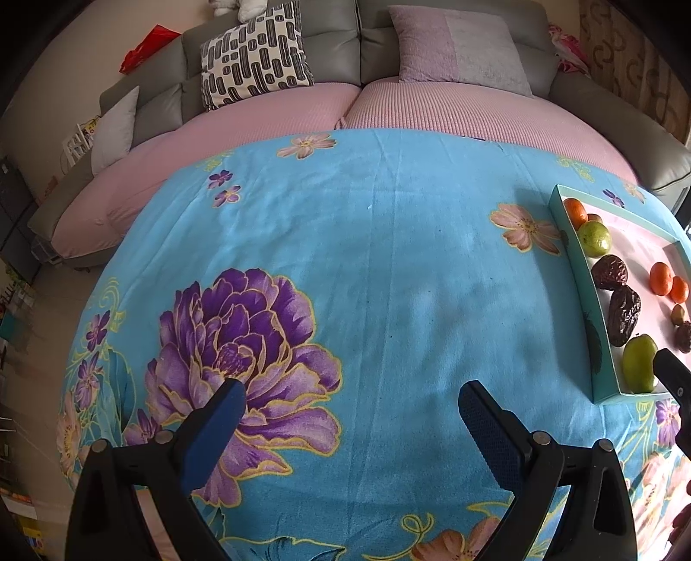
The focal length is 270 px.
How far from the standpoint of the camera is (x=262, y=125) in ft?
1.48

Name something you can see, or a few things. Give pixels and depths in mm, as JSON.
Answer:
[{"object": "tray", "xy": [574, 258], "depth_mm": 179}]

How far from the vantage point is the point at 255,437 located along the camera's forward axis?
5.92 inches

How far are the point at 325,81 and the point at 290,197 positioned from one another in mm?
765

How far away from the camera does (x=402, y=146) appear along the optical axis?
1.017 ft

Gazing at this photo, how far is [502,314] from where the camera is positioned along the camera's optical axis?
0.575ft

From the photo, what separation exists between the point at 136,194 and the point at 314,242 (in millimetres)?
671

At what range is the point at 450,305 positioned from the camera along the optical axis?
0.18 meters

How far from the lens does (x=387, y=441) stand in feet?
0.47

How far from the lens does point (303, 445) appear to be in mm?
146

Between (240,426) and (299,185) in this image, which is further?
(299,185)

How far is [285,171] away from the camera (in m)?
0.31

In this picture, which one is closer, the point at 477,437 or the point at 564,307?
the point at 477,437

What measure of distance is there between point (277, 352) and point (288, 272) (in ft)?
0.23

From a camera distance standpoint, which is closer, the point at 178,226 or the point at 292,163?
the point at 178,226

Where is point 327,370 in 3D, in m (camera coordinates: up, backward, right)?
(-0.044, -0.171, -0.015)

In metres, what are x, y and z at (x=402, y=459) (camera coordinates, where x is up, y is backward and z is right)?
(-0.092, -0.135, 0.031)

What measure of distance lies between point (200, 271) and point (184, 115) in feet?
3.75
